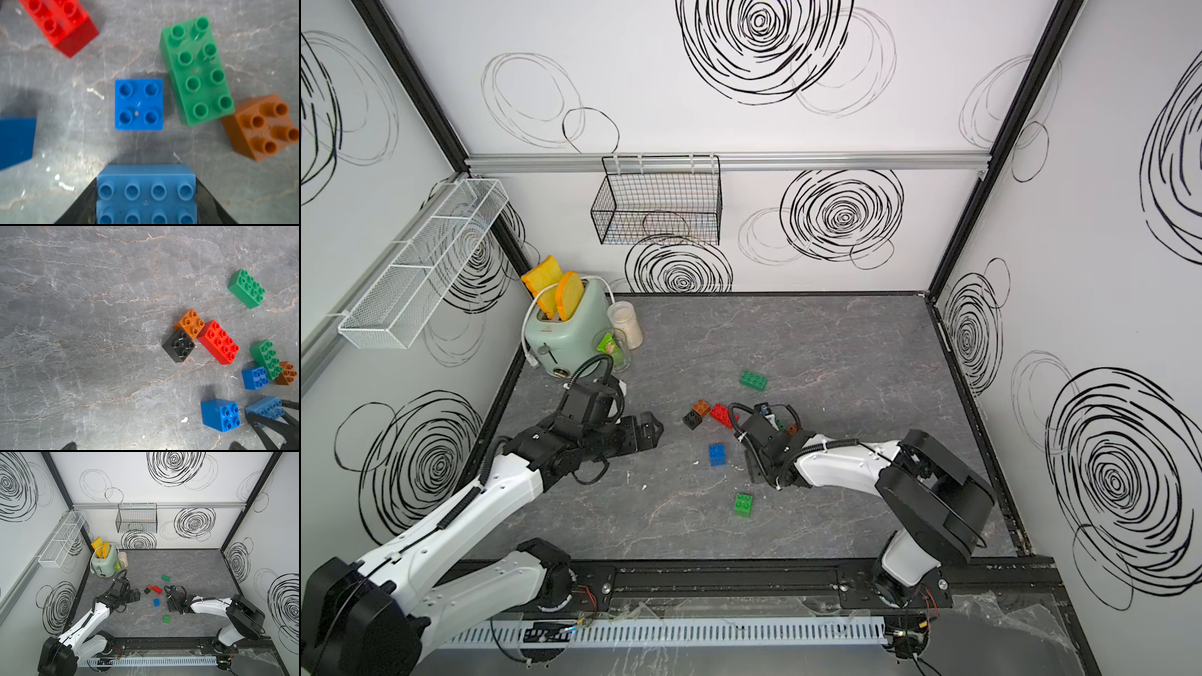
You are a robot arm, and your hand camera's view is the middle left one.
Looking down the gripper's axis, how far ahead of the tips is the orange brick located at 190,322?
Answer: 6.0 in
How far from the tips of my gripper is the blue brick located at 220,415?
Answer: 5.8 in
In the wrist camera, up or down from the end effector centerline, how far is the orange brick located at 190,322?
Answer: 1.3 in up
